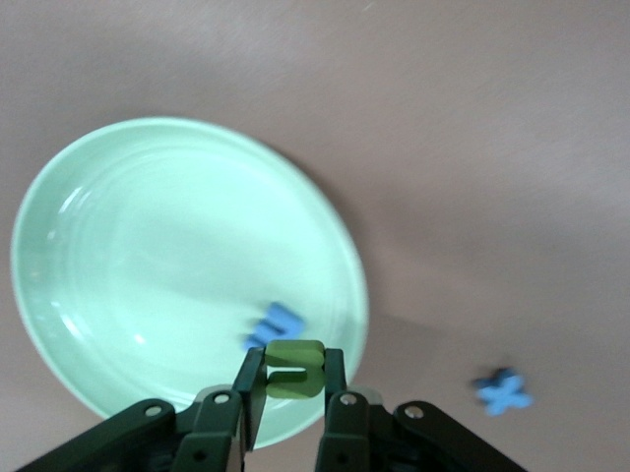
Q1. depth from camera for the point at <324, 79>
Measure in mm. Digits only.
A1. 192

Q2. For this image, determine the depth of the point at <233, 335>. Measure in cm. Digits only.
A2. 23.6

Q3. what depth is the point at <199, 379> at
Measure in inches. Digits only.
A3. 9.8

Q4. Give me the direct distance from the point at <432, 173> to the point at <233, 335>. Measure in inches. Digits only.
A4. 5.9

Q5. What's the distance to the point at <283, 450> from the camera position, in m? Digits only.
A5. 0.266

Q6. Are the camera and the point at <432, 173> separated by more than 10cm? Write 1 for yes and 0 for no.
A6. 1

